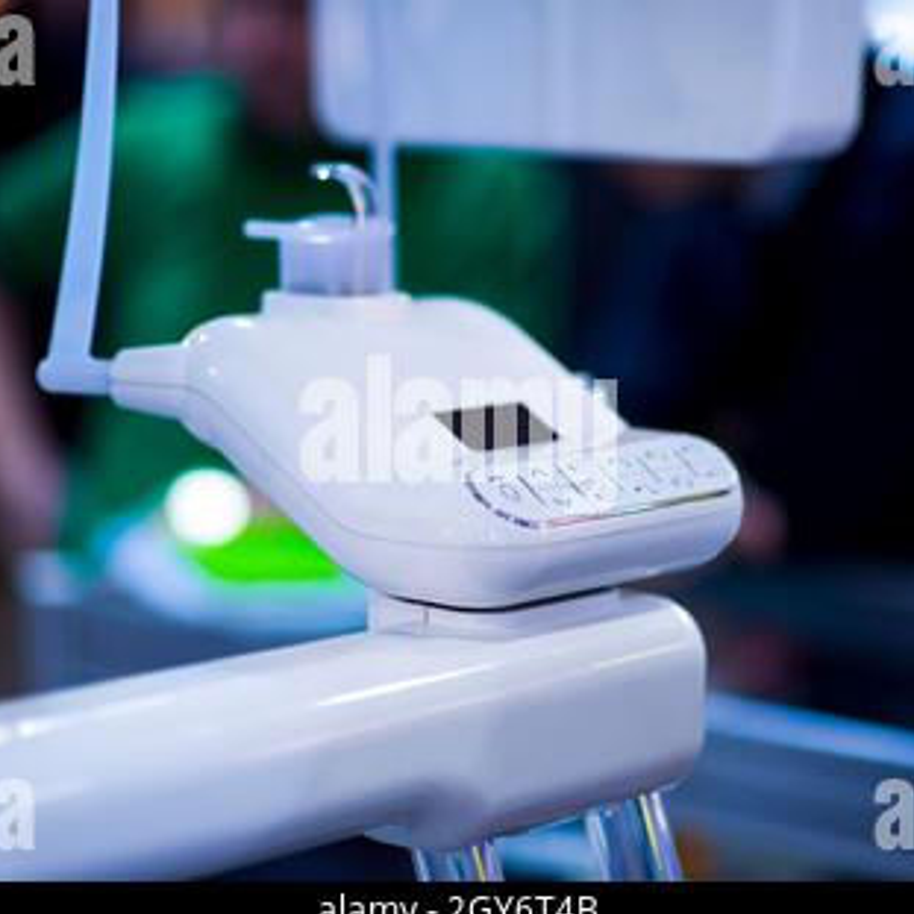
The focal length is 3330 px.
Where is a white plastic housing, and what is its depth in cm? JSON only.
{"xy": [286, 753], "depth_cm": 127.0}
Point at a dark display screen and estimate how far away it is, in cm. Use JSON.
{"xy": [495, 427], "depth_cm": 139.7}
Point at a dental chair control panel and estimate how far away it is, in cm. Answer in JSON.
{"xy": [433, 430], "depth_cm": 137.2}
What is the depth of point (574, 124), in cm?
160.4
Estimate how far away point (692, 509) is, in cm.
139.3
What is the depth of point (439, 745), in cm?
131.6
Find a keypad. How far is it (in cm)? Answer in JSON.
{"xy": [603, 480], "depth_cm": 137.8}
